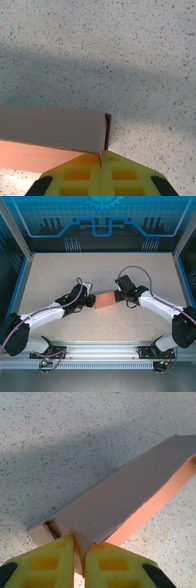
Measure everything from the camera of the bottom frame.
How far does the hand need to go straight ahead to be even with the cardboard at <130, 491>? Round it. 1 inch
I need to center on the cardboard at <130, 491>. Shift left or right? Right
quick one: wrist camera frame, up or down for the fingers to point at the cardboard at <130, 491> Up
